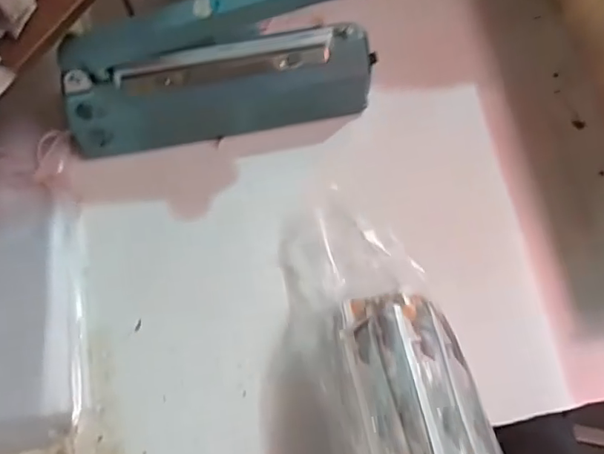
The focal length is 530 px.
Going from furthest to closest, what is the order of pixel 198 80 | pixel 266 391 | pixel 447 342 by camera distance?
pixel 198 80, pixel 266 391, pixel 447 342

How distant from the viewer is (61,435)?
18.30 inches

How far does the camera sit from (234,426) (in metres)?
0.475

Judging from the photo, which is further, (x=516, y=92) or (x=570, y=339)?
(x=516, y=92)

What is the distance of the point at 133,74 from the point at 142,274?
19.2 cm

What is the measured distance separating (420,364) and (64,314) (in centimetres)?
31.9

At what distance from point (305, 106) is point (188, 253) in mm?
196

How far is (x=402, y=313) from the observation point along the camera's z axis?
42.3 cm

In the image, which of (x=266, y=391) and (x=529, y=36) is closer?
(x=266, y=391)

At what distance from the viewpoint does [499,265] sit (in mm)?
524

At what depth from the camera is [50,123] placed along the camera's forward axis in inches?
22.03

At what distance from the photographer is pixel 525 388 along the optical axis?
0.488 metres

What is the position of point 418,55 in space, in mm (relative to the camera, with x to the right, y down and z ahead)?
(137, -202, 634)

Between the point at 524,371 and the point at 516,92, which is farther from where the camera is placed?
the point at 516,92

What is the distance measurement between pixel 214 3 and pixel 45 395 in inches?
14.67

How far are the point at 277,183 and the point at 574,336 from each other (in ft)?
1.063

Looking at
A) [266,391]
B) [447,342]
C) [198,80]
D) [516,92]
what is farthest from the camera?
[516,92]

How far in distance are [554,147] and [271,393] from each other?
40.8 centimetres

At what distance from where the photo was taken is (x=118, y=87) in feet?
1.657

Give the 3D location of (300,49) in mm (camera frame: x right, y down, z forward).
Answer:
(-2, -174, 525)

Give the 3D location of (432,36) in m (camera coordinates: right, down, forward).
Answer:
(0.156, -0.228, 0.642)

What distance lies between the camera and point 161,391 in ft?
1.599

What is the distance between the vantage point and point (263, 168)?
0.563m
